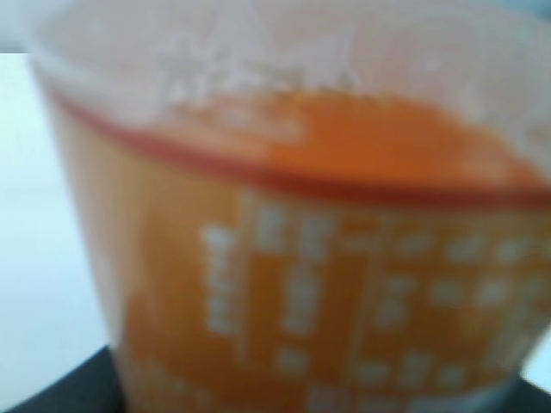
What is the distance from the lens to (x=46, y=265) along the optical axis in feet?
0.734

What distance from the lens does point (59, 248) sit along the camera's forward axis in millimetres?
235

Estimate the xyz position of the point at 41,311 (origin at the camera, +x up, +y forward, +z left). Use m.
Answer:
(-0.056, 0.203, 0.112)

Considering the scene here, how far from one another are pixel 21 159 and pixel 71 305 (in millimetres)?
128

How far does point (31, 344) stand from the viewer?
0.190m

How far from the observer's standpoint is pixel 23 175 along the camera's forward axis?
272 mm

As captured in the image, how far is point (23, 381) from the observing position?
178mm

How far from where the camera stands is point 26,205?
25.3 centimetres

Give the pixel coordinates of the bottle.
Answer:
(301,259)

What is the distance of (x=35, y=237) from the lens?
236 millimetres

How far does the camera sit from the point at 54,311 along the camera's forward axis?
0.205 meters

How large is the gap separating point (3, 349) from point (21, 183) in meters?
0.117

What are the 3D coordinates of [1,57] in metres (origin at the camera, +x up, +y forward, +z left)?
(0.116, 0.358, 0.233)
